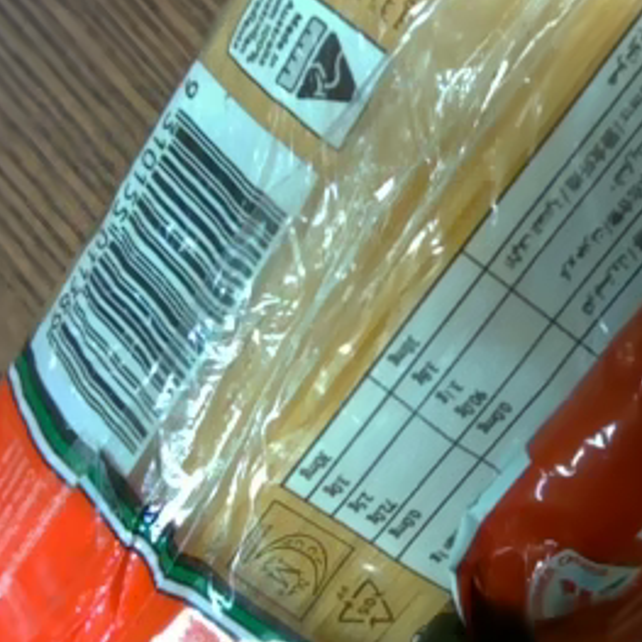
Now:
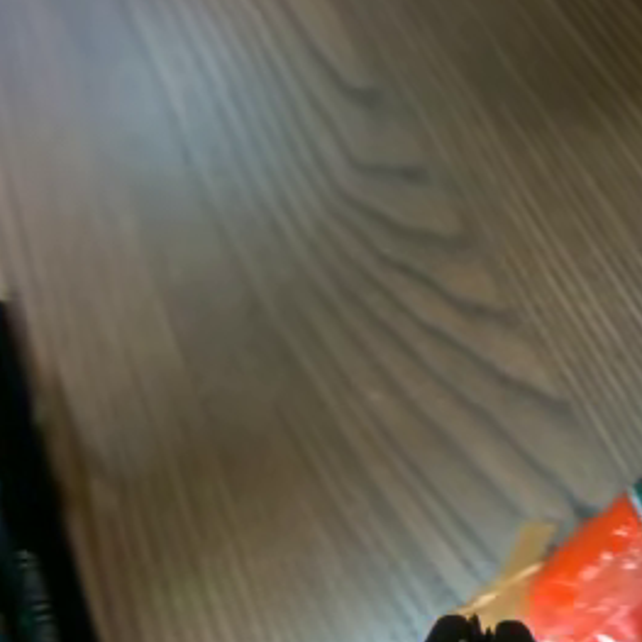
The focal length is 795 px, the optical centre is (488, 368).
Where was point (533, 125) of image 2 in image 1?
out of view
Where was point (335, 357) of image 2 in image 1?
out of view
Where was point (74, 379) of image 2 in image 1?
out of view
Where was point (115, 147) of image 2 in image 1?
out of view
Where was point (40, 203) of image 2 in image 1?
out of view
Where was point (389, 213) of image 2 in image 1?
out of view
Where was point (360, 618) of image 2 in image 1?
out of view
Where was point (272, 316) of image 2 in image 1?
out of view
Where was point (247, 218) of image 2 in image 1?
out of view
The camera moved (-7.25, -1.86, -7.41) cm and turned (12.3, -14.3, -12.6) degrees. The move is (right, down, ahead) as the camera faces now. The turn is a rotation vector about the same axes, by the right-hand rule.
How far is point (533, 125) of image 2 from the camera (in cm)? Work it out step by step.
Same point in image 1: out of view, so can't triangulate
Depth ≈ 24.9 cm
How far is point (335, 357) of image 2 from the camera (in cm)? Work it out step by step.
Same point in image 1: out of view, so can't triangulate
Depth ≈ 26.9 cm
